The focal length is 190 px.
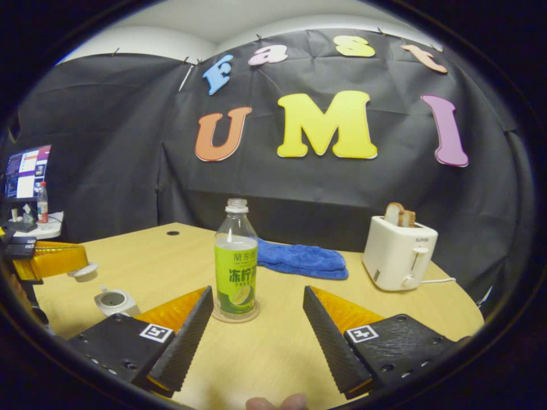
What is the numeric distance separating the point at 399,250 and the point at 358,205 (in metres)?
0.274

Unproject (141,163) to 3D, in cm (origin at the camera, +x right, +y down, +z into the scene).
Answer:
(-87.6, -32.5, 96.1)

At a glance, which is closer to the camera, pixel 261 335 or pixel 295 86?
pixel 261 335

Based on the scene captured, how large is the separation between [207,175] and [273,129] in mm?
404

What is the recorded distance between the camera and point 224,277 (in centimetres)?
24.2

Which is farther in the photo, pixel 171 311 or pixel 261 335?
pixel 261 335

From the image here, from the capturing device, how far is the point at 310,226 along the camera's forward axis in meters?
0.646

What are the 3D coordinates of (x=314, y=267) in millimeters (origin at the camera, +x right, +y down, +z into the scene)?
(109, 184, 445)

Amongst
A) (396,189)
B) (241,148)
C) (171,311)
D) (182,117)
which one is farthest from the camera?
(182,117)

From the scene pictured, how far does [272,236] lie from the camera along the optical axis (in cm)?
71.4

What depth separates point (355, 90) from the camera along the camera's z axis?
0.537 meters

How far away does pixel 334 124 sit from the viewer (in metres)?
0.583

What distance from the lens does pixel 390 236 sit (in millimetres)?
335

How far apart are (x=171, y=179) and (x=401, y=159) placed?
117.9 cm

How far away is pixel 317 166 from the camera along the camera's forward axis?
619mm

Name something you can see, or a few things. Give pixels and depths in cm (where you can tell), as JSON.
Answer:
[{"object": "blue cloth", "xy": [302, 258], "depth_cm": 49.1}, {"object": "monitor", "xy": [27, 170]}, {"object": "small white teapot", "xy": [114, 300]}, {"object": "round coaster", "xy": [235, 316], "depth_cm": 24.6}, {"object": "white toaster", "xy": [399, 253], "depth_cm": 30.6}, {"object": "white teapot lid", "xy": [82, 271]}]

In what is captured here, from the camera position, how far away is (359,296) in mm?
325

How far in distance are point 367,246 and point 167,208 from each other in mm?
1100
